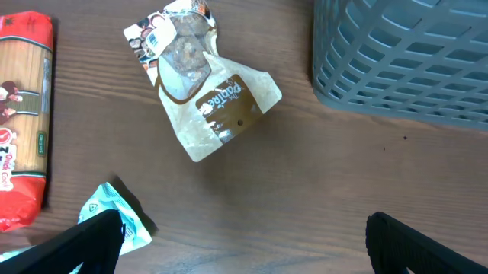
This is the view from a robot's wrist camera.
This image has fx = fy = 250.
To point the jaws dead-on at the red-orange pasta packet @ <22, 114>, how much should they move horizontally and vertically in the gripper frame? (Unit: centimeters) Move 27.0 centimeters to the left and 3.3 centimeters down.
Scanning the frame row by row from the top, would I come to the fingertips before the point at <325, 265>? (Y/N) Y.
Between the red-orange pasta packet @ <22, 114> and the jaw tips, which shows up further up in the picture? The red-orange pasta packet @ <22, 114> is further up in the picture.
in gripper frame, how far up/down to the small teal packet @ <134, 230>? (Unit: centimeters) In the gripper frame, the vertical correction needed to align with the small teal packet @ <134, 230> is 13.9 centimeters down.
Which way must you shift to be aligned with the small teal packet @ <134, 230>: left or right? It's left for the small teal packet @ <134, 230>.
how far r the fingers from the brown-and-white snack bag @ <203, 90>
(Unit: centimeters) It measures 24.9 centimeters.
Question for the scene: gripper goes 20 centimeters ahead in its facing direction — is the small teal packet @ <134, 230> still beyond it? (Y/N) N.
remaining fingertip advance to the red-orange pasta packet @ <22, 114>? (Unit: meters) Approximately 0.206 meters.
